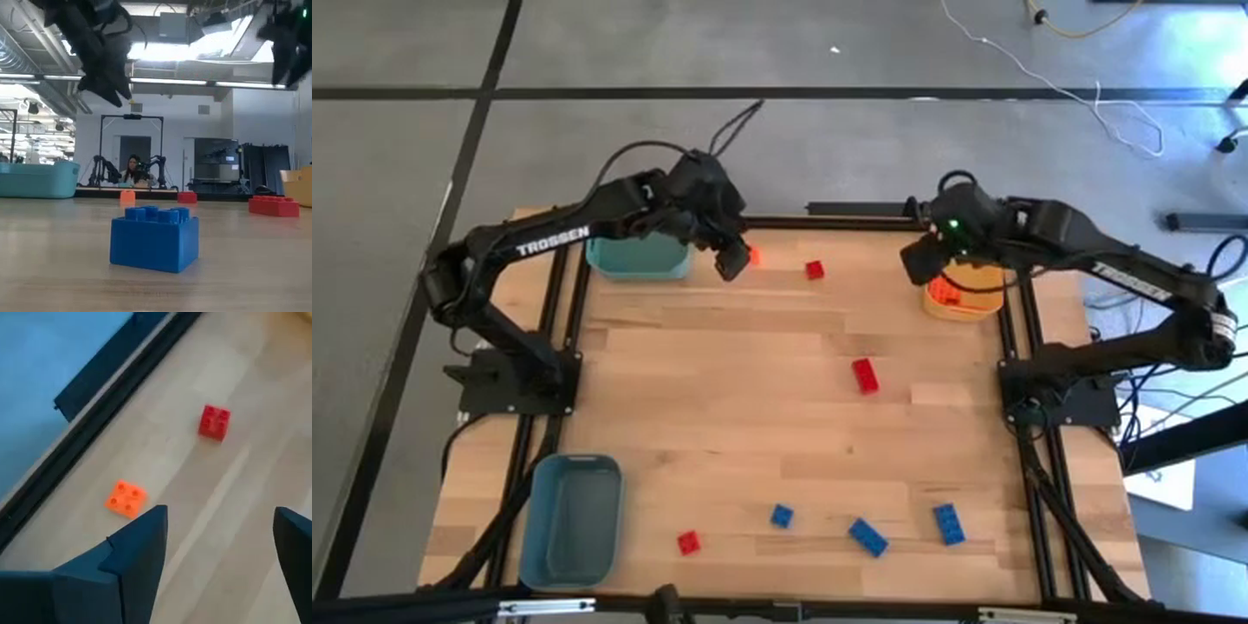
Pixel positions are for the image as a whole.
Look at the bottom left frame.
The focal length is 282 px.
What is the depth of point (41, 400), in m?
1.274
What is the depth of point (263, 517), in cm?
32.0
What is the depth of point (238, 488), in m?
0.328
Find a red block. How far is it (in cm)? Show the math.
Location: (214, 422)
Edge pixels: (209, 438), (219, 407)
Apparent span = sqrt((219 - 209)^2 + (438 - 407)^2) = 33 px
True span: about 3.8 cm
Depth = focal length * true span / apparent span = 282 * 3.8 / 33 = 32.5 cm
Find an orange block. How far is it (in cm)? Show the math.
Location: (126, 498)
Edge pixels: (111, 492), (143, 507)
Apparent span = sqrt((143 - 111)^2 + (507 - 492)^2) = 35 px
True span: about 3.7 cm
Depth = focal length * true span / apparent span = 282 * 3.7 / 35 = 29.8 cm
